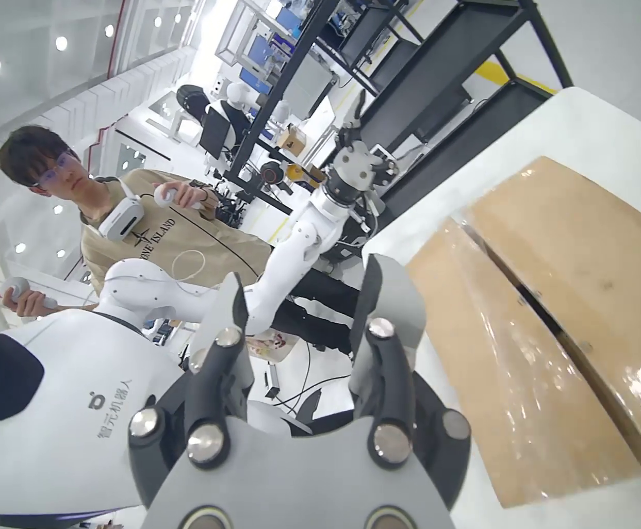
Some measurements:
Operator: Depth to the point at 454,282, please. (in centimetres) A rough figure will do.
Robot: 33
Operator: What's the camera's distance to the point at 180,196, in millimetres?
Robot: 845
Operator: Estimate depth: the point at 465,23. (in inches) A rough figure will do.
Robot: 25
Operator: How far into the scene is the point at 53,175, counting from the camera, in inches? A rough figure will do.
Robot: 27
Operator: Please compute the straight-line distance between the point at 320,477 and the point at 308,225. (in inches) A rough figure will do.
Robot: 18
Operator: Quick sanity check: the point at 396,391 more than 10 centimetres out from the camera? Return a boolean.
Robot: false
